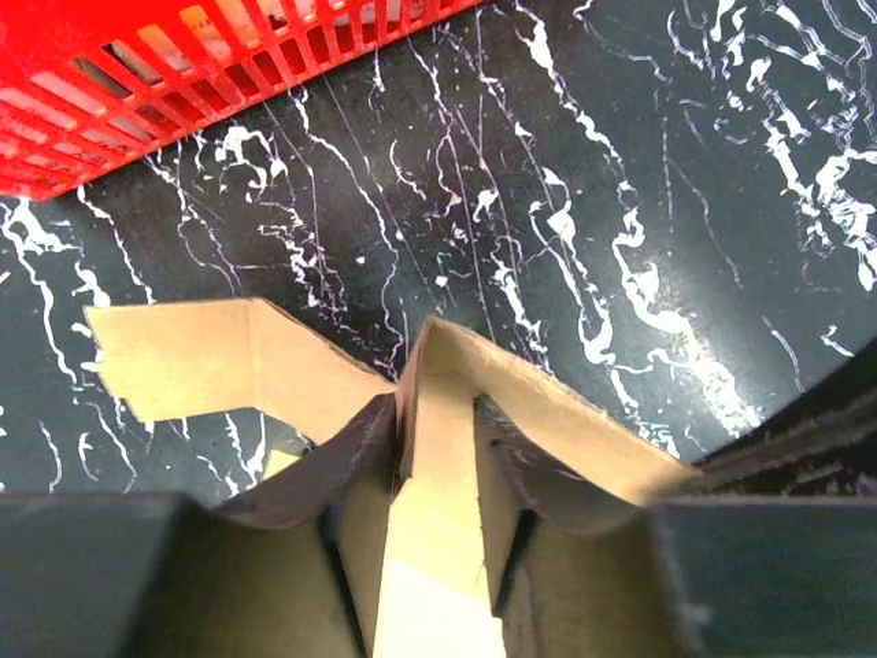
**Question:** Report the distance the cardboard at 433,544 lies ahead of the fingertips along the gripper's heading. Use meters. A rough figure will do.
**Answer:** 0.02

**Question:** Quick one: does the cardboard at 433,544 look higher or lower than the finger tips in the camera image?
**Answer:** lower

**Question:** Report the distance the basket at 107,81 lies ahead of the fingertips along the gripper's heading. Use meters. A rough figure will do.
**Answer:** 0.16

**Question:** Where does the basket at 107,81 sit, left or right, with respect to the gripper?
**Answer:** left

